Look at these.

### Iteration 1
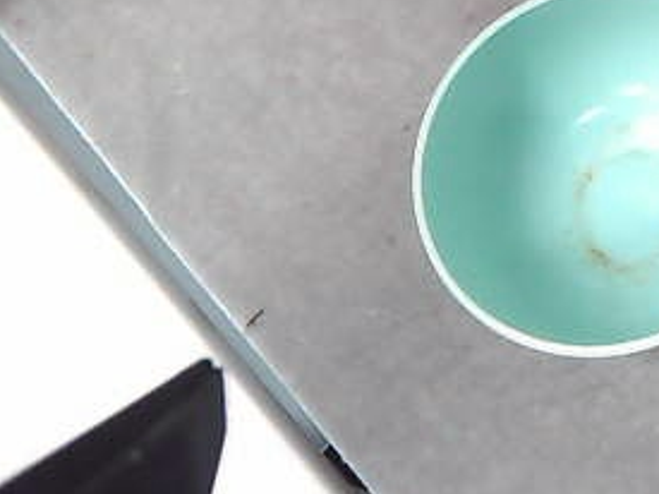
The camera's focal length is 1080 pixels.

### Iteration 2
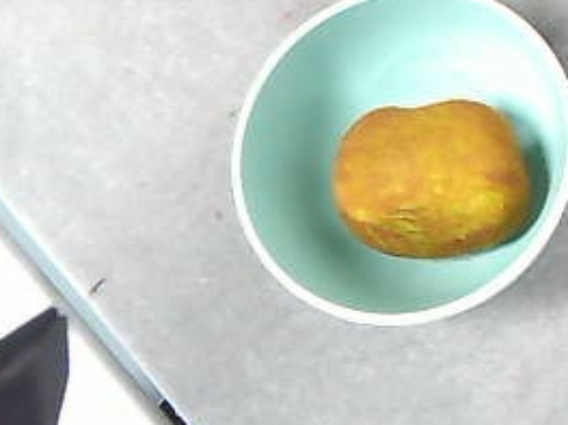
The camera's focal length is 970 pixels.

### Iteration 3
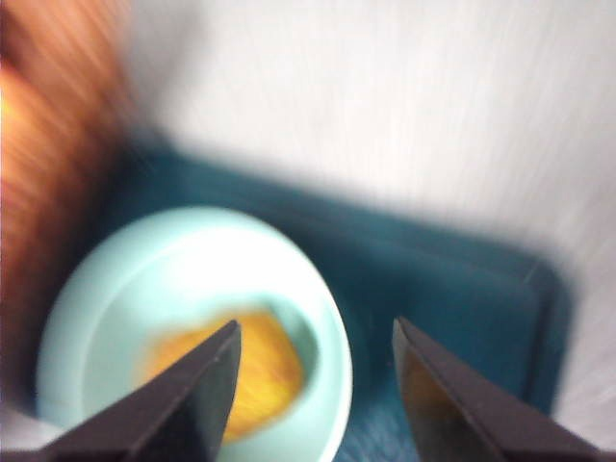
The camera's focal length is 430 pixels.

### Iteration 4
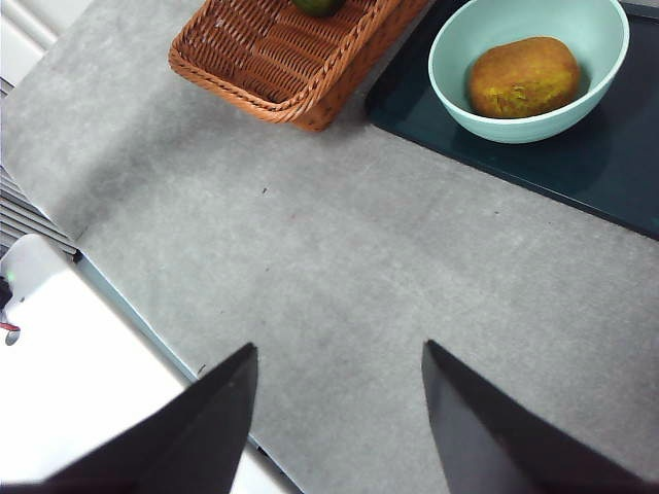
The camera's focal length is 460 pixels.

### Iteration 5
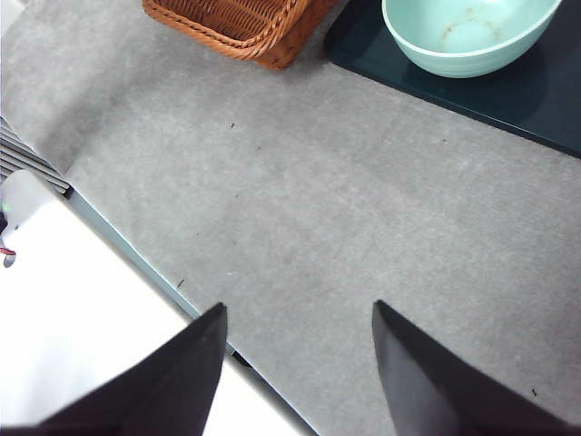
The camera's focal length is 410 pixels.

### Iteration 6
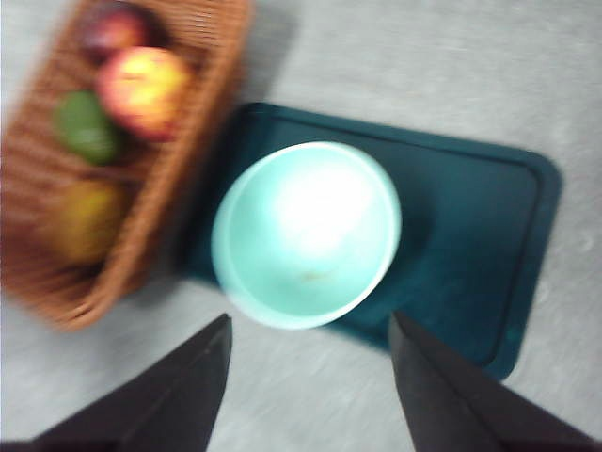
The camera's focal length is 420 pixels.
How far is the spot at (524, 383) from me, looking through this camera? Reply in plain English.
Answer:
From the viewpoint of this photo, the spot at (524, 383) is 267 millimeters away.
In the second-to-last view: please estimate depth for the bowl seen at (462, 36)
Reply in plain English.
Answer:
Relative to the camera, the bowl seen at (462, 36) sits at a depth of 334 millimeters.
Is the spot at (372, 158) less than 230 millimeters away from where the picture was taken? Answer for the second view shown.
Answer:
no
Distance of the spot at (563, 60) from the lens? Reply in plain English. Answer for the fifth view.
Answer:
The estimated depth of the spot at (563, 60) from the camera is 299 millimeters.
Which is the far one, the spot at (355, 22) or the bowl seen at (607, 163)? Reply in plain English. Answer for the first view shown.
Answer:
Between the bowl seen at (607, 163) and the spot at (355, 22), the one that lies farther from the camera is the spot at (355, 22).
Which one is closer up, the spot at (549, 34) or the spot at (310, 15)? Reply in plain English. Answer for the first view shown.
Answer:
Between the spot at (549, 34) and the spot at (310, 15), the one closer to the camera is the spot at (549, 34).
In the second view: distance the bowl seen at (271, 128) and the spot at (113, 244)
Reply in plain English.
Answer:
Between the bowl seen at (271, 128) and the spot at (113, 244), the distance is 108 millimeters.
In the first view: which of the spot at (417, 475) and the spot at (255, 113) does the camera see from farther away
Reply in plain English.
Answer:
Of the spot at (417, 475) and the spot at (255, 113), the camera is farther from the spot at (255, 113).
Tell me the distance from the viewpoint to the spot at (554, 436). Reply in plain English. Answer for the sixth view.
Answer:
The spot at (554, 436) is at a depth of 66 millimeters.
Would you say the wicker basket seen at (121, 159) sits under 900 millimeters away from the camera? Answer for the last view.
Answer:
yes
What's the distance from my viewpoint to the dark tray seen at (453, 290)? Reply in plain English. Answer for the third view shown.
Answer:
In camera coordinates, the dark tray seen at (453, 290) has a depth of 232 millimeters.
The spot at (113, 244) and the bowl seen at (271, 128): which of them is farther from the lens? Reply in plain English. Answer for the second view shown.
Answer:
Ranking the spot at (113, 244) and the bowl seen at (271, 128) by depth, the farther comes out as the spot at (113, 244).
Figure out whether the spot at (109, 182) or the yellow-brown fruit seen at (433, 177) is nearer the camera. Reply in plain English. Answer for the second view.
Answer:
Depth-wise, of the yellow-brown fruit seen at (433, 177) and the spot at (109, 182), the nearer is the yellow-brown fruit seen at (433, 177).
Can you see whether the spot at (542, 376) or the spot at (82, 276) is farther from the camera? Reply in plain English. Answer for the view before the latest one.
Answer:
As for the spot at (542, 376) and the spot at (82, 276), the farther away is the spot at (82, 276).
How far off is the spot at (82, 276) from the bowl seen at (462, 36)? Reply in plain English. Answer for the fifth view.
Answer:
Between the bowl seen at (462, 36) and the spot at (82, 276), the distance is 406 millimeters.
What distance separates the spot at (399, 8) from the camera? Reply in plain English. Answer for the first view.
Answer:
The camera depth at the spot at (399, 8) is 428 millimeters.
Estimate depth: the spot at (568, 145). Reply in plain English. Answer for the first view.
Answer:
The camera depth at the spot at (568, 145) is 369 millimeters.
